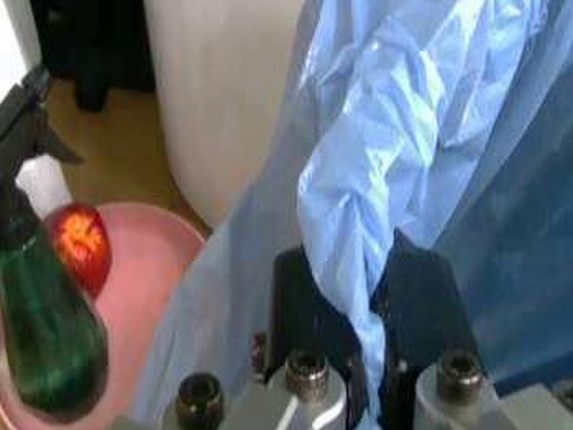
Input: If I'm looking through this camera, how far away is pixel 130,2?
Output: 66 centimeters
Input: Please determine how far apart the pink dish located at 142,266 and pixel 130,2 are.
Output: 26 centimeters
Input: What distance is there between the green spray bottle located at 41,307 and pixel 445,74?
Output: 37 centimeters
